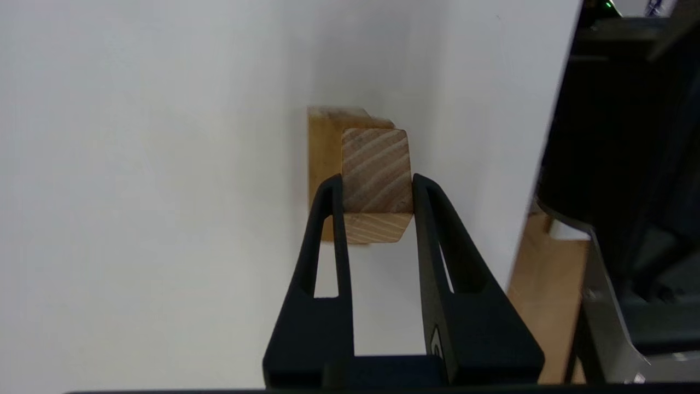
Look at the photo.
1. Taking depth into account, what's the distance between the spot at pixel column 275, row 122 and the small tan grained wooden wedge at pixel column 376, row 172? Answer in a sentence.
Between the spot at pixel column 275, row 122 and the small tan grained wooden wedge at pixel column 376, row 172, the distance is 85 millimetres.
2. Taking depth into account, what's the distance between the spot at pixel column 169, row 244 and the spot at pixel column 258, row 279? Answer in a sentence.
Between the spot at pixel column 169, row 244 and the spot at pixel column 258, row 279, the distance is 56 millimetres.
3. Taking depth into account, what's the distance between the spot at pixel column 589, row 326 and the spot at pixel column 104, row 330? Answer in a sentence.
Between the spot at pixel column 589, row 326 and the spot at pixel column 104, row 330, the distance is 366 millimetres.
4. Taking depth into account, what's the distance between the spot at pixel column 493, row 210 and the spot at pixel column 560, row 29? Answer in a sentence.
Between the spot at pixel column 493, row 210 and the spot at pixel column 560, row 29, the distance is 107 millimetres.
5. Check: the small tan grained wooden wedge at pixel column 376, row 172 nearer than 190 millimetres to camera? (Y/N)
Y
